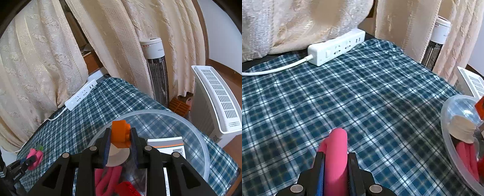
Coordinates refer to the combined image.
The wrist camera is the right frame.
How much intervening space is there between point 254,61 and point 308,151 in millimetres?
276

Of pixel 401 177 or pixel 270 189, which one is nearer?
pixel 270 189

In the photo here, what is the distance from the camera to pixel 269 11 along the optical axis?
25.2 cm

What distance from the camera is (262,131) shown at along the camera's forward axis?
0.211m

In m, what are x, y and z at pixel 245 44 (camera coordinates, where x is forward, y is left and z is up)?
(0.273, 0.240, 0.122)

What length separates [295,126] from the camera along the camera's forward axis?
23.0cm

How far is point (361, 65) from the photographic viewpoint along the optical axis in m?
0.382

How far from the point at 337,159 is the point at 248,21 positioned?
299 mm

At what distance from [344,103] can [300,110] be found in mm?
75

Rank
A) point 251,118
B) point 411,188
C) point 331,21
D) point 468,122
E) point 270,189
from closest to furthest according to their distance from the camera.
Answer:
point 270,189 → point 411,188 → point 251,118 → point 468,122 → point 331,21

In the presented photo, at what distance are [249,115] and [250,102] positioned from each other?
0.112ft

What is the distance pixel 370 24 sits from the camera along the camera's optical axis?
531mm

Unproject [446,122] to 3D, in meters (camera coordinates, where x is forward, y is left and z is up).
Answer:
(0.243, -0.137, -0.036)

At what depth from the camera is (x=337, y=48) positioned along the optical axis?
38.2 cm

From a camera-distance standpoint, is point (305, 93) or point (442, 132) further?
point (305, 93)

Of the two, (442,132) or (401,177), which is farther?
(442,132)

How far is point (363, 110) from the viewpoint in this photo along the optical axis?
27.6 centimetres

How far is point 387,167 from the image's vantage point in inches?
8.14

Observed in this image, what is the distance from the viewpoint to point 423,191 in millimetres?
187

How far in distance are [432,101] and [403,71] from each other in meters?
0.107

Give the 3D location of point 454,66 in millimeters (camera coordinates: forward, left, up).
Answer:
(1194, -749, 264)

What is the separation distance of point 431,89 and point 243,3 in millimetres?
417

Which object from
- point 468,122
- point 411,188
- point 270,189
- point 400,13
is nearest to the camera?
point 270,189
